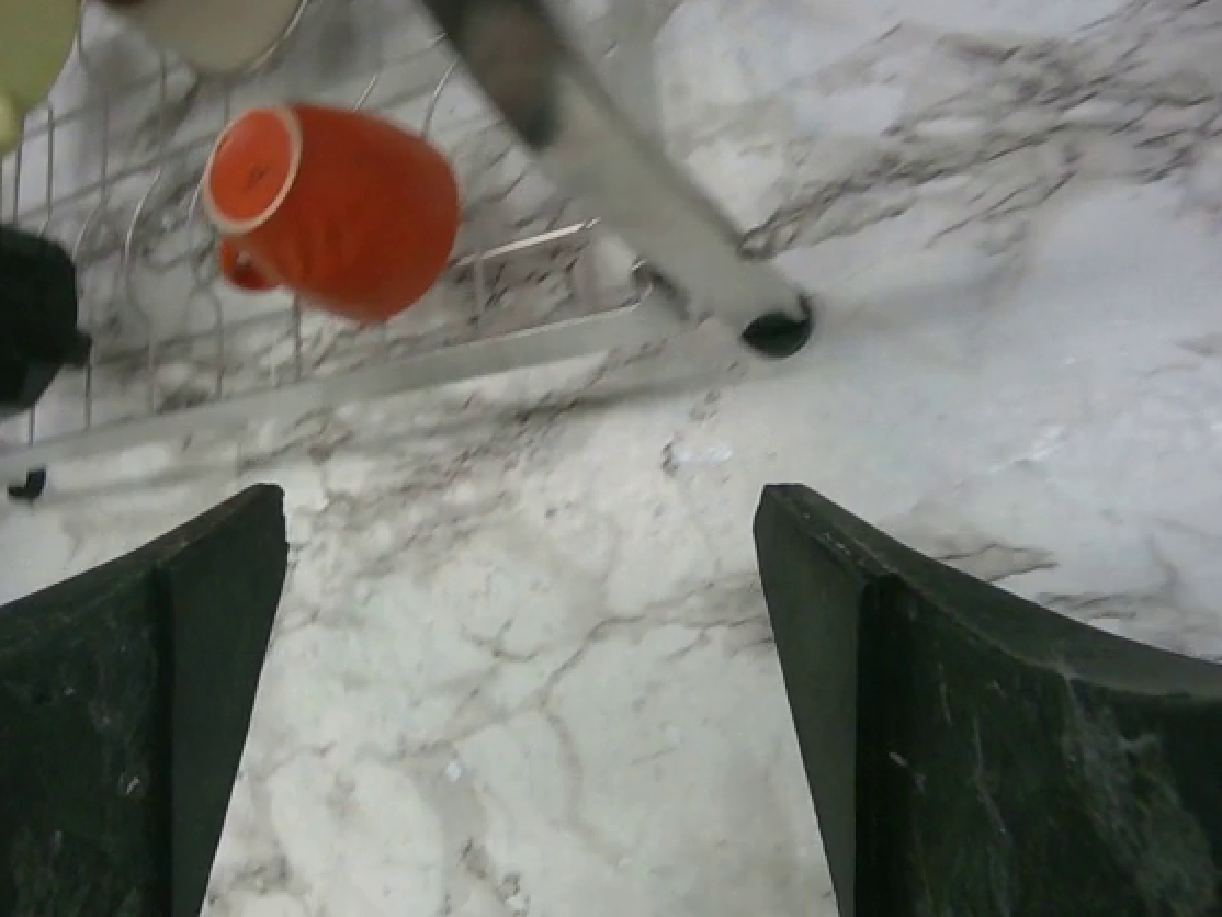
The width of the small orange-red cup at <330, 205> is 2.9 inches.
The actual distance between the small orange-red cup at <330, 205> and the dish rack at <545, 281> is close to 3.8 inches.
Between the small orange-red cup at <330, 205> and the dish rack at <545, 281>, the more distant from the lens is the dish rack.
